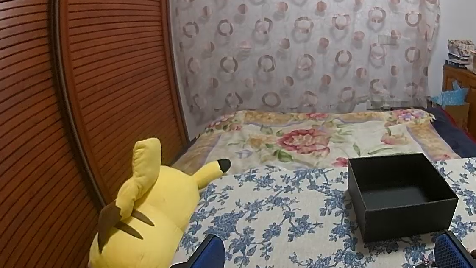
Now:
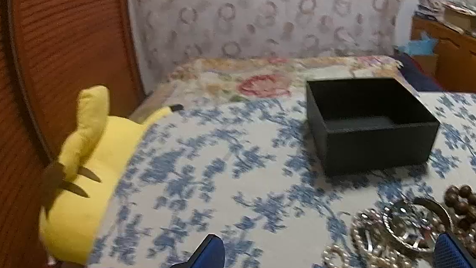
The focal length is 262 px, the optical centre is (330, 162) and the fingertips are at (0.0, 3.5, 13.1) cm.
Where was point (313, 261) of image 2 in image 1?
out of view
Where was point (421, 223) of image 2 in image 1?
out of view
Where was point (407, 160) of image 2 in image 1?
[431, 228]
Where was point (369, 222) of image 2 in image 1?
out of view
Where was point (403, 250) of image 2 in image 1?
out of view
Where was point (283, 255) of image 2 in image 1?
out of view
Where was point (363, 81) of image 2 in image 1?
[395, 157]
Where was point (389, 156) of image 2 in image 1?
[416, 226]
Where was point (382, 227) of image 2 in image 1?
out of view
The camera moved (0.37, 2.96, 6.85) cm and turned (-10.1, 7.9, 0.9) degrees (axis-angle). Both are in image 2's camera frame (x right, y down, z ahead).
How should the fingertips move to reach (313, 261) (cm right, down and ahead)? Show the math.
Match in image 1: out of view, so can't triangulate
Depth by eye ≈ 20.0 cm
Right of the camera ≈ -1.4 cm
Down from the camera ≈ 8.0 cm
Offset = (right, down, depth) − fingertips = (-1.4, 8.0, 20.0) − (0.0, 3.5, 13.1) = (-1.4, 4.5, 6.9) cm
Is that point where the fingertips would close? no
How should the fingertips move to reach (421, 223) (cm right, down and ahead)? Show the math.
Match in image 1: out of view, so can't triangulate
Depth by eye ≈ 20.3 cm
Right of the camera ≈ 7.6 cm
Down from the camera ≈ 5.1 cm
Offset = (right, down, depth) − fingertips = (7.6, 5.1, 20.3) − (0.0, 3.5, 13.1) = (7.6, 1.6, 7.2) cm
Is that point where the fingertips would close? no
